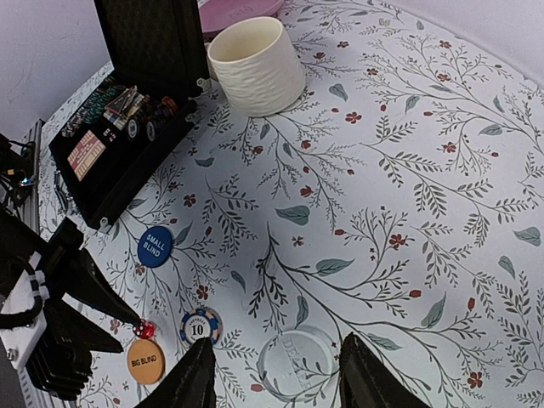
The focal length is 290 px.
L/R offset to the mug at [257, 68] from the tips?
1.5 cm left
What's the approach distance from the fingertips to the mug at [257, 68]?
Options: 58.5 cm | 24.0 cm | 37.5 cm | 91.3 cm
24.0 cm
In the gripper frame, how far must I translate up or down so I'm aligned with the mug at [257, 68]?
Options: 9.4 cm up | 9.4 cm down
9.4 cm up
